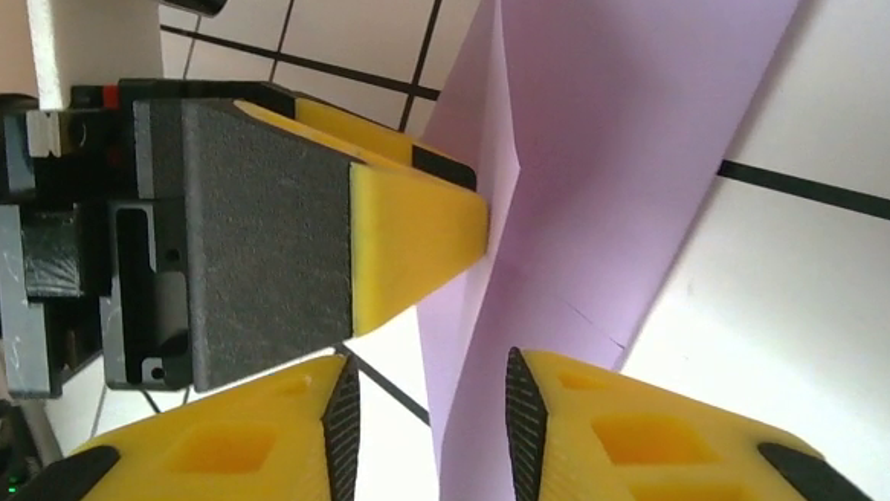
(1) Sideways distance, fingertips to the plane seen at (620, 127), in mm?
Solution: Estimate: 51 millimeters right.
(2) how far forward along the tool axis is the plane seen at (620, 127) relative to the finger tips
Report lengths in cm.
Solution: 8.0 centimeters along the approach axis.
